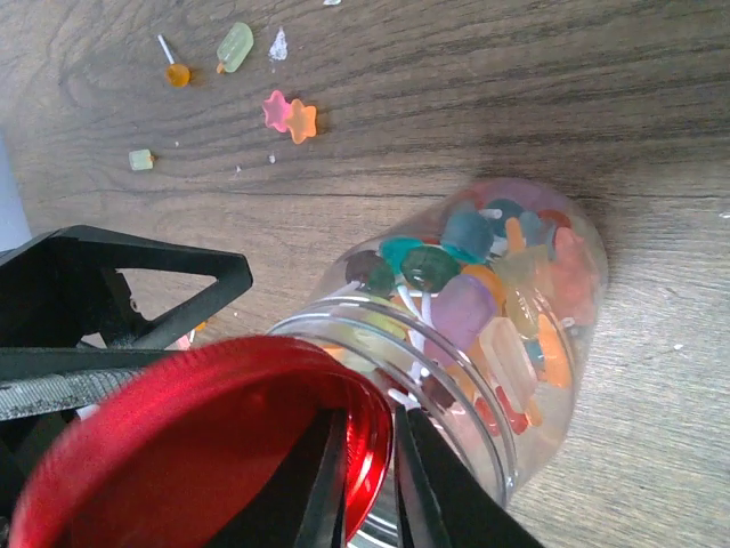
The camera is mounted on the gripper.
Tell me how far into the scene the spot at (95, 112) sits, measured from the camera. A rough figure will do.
The camera is 0.38 m from the spot at (95, 112).

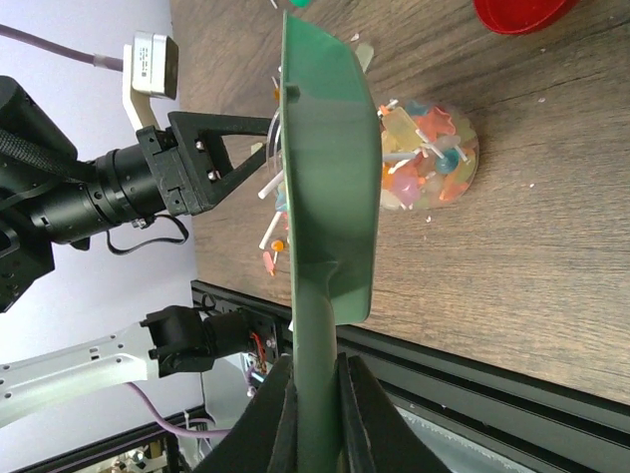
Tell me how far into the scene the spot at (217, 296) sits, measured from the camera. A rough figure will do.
The camera is 0.71 m from the spot at (217, 296).

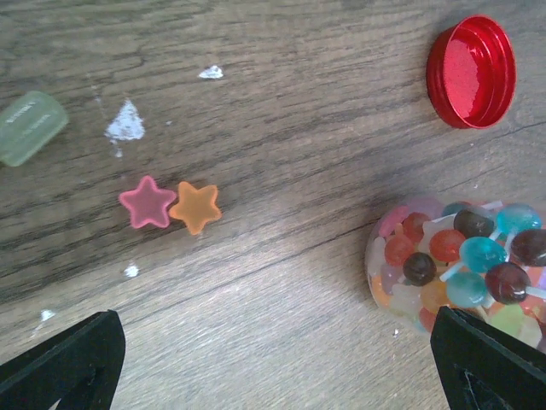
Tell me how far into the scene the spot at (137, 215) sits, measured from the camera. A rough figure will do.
The camera is 0.13 m from the spot at (137, 215).

